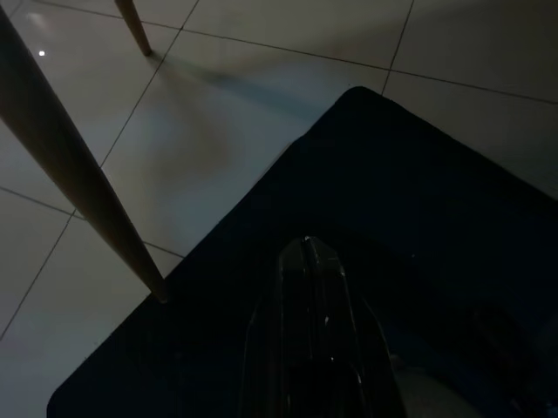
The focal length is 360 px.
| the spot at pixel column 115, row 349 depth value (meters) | 0.72 |
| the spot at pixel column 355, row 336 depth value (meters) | 0.07 |
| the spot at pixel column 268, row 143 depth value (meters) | 0.87 |
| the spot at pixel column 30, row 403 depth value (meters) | 0.70 |
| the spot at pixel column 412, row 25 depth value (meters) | 0.93 |
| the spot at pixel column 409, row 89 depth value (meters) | 0.90 |
